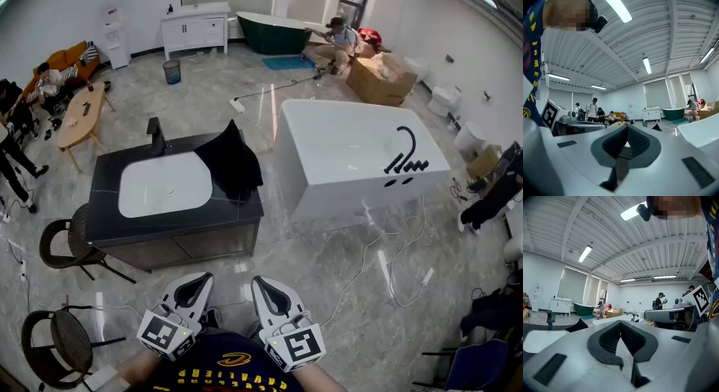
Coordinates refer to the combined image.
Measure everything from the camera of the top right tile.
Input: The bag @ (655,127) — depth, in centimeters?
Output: 59.9 cm
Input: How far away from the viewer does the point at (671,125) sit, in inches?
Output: 73.4 in
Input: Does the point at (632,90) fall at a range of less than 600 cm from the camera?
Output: yes
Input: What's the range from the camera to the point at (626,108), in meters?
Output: 4.418 m
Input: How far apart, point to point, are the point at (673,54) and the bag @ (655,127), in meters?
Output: 2.993 m
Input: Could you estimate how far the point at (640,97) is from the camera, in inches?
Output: 156.1 in
